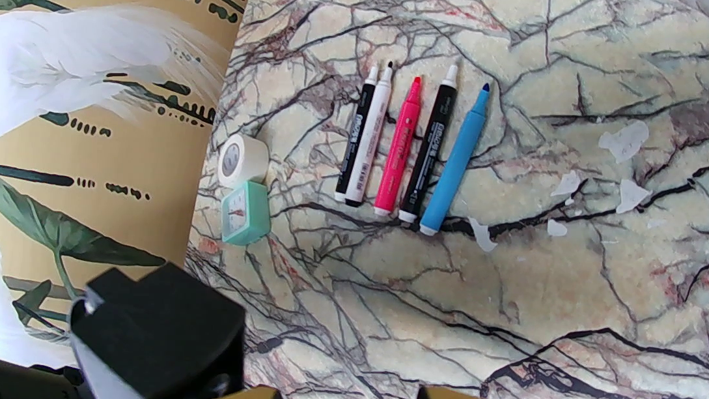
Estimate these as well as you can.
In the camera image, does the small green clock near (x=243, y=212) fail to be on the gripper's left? No
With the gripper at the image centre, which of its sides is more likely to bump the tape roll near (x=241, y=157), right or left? Left
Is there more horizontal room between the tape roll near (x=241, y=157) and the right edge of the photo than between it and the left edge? Yes
